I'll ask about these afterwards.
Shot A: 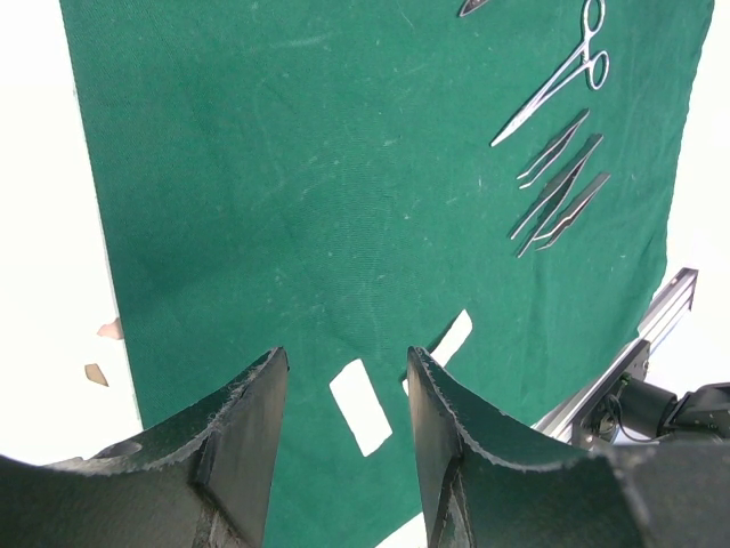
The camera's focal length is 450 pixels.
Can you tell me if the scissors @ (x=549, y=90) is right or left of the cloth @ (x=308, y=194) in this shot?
Right.
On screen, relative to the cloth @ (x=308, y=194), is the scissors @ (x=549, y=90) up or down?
Up.
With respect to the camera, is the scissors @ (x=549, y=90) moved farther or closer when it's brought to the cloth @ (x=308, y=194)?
Closer.
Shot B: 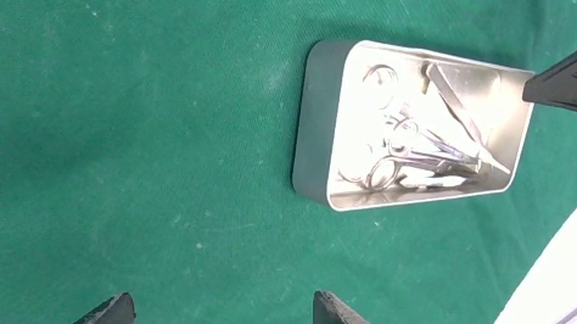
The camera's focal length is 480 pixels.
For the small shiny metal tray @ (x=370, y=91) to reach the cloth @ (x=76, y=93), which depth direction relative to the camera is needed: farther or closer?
Closer.
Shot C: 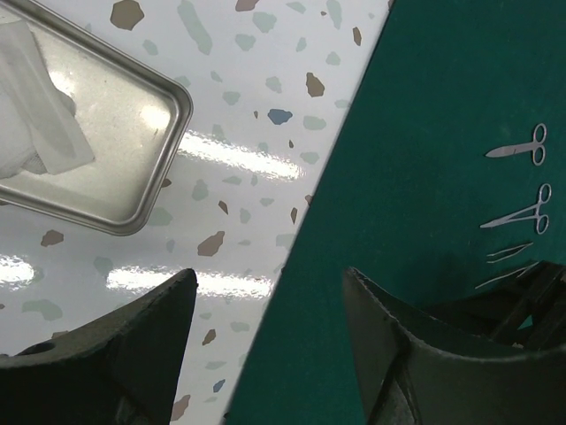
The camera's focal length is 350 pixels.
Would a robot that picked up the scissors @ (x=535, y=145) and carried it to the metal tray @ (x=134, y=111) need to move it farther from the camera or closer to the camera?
Closer.
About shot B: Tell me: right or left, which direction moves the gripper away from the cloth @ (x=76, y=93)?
Right.
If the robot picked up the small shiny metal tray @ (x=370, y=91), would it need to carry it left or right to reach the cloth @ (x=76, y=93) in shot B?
Left.
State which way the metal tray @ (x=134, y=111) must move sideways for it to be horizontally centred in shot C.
Right.
